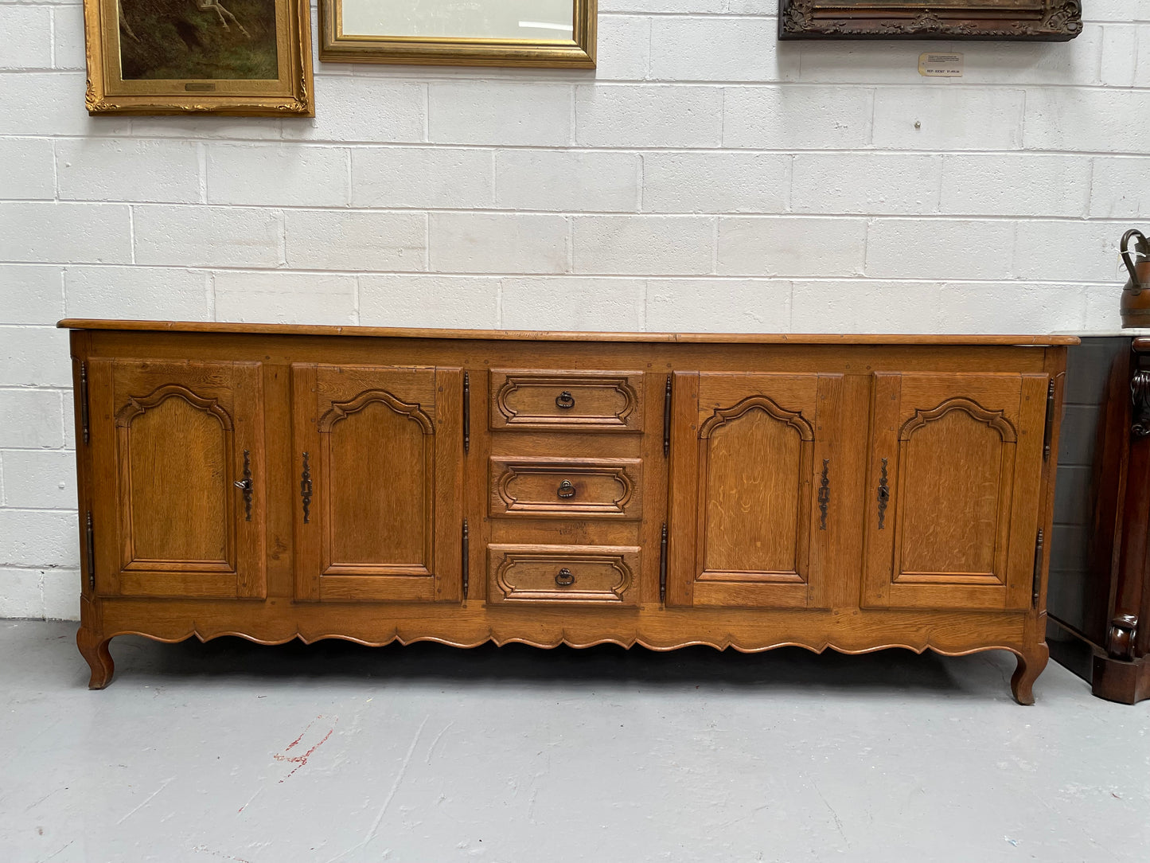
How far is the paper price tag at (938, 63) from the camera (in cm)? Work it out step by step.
Edge pixels: (918, 64), (963, 65)
Actual size ≈ 14.1 cm
Size in the image = √((963 - 918)² + (65 - 64)²) = 45 px
Focal length ≈ 750 px
Distance = focal length × actual size / size in the image = 750 × 14.1 / 45 = 235.0 cm
